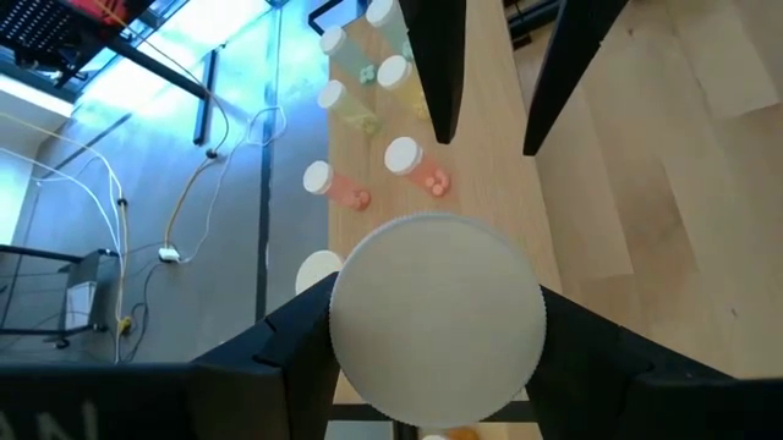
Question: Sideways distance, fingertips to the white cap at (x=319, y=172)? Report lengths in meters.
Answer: 0.072 m to the left

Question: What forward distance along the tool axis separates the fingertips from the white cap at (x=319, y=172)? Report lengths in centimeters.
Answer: 22.0 cm

